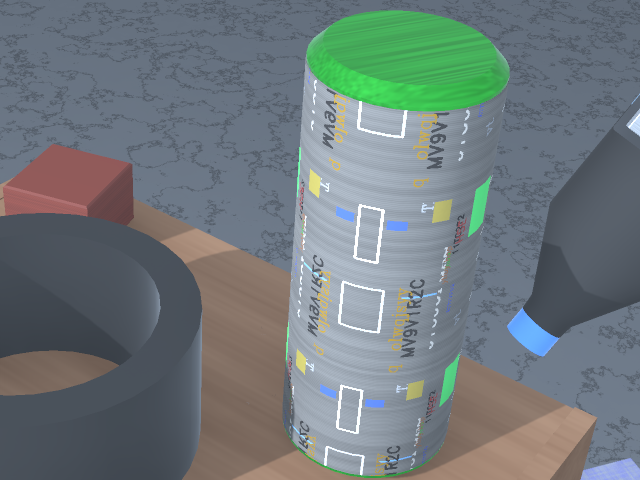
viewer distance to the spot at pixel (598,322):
2.322 meters
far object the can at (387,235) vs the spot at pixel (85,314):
the spot at pixel (85,314)
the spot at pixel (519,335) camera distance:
0.730 meters
